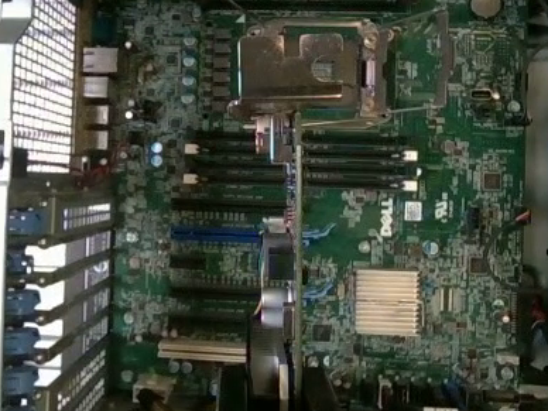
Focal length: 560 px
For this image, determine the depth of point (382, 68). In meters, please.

0.38

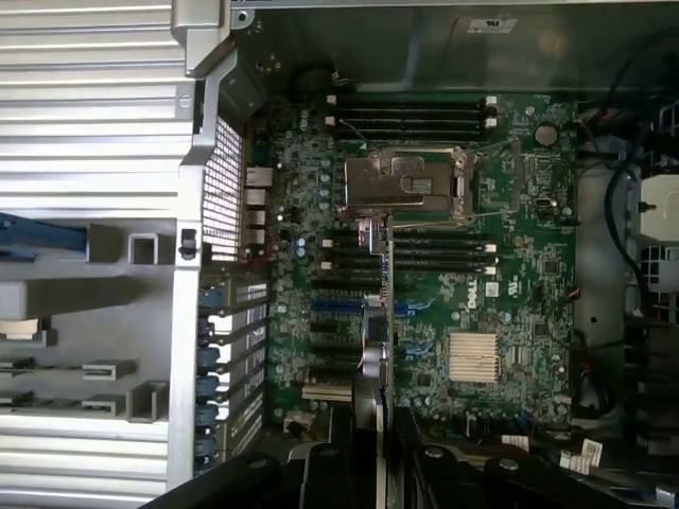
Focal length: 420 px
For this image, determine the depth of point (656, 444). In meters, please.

0.31

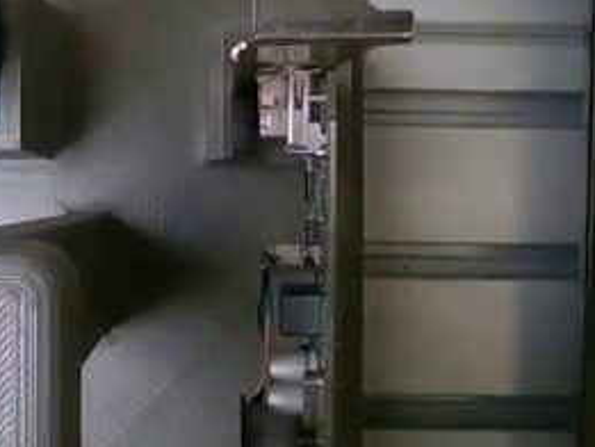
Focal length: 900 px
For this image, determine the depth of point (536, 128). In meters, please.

0.24

